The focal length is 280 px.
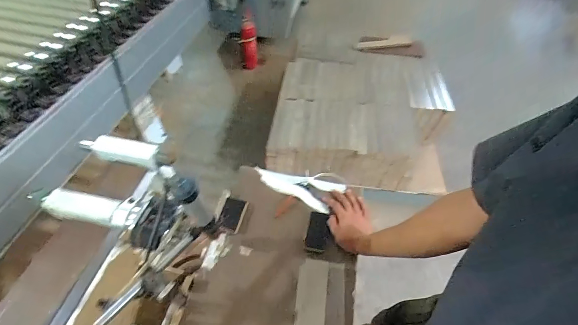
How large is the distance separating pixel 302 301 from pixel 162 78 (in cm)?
161.3

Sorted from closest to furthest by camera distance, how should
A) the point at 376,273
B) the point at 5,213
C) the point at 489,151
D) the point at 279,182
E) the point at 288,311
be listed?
1. the point at 489,151
2. the point at 288,311
3. the point at 279,182
4. the point at 5,213
5. the point at 376,273

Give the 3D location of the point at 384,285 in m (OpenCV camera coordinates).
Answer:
(0.488, 0.630, 1.462)

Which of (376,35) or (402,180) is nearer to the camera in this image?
(402,180)

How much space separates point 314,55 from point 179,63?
2.956 ft

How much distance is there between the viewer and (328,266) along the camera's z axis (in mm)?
664

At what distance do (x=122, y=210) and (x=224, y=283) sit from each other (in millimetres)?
332

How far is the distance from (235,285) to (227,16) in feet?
6.103

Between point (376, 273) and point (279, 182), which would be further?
point (376, 273)

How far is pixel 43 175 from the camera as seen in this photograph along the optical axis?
1032 mm

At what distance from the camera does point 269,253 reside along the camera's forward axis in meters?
0.734

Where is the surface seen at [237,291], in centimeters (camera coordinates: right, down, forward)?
(-12.4, 30.7, 67.9)

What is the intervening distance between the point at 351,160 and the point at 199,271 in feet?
3.521

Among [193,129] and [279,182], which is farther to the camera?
[193,129]

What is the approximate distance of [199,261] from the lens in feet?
2.336

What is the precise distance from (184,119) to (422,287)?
167.0cm

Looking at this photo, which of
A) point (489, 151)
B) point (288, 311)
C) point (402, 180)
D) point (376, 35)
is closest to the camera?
point (489, 151)

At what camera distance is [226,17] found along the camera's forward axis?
1.952 meters

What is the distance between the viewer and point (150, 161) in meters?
0.874

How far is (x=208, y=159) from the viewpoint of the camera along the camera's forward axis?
2.075 meters

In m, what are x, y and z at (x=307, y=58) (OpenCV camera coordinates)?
(0.131, -0.750, 2.050)

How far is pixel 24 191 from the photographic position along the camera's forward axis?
101.0 cm

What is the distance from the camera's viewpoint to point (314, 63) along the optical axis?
6.754 ft
